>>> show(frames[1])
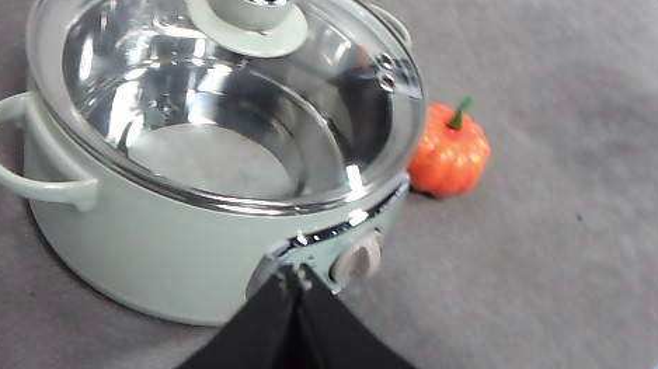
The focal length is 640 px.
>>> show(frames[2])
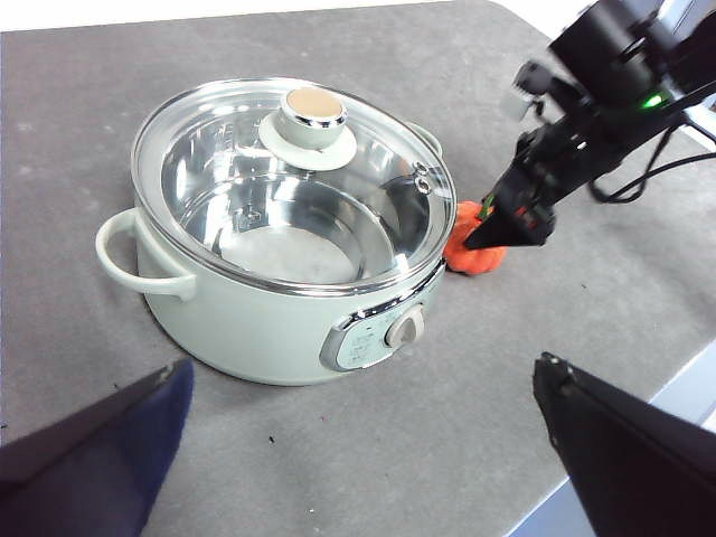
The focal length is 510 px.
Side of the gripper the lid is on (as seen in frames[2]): left
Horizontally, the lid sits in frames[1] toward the left.
